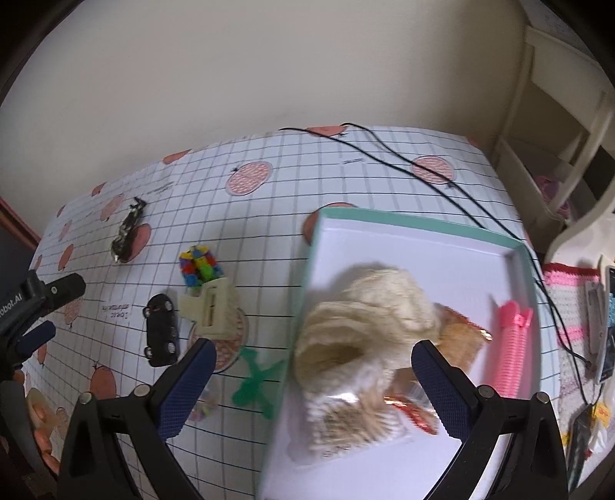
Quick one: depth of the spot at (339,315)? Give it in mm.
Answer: 160 millimeters
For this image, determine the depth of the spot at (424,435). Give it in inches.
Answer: 5.7 inches
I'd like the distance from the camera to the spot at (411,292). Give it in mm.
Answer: 181 millimeters
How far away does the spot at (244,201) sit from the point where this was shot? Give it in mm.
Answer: 283 millimeters
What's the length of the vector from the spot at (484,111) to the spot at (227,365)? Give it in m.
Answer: 0.573 meters
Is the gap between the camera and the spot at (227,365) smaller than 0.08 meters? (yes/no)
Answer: no
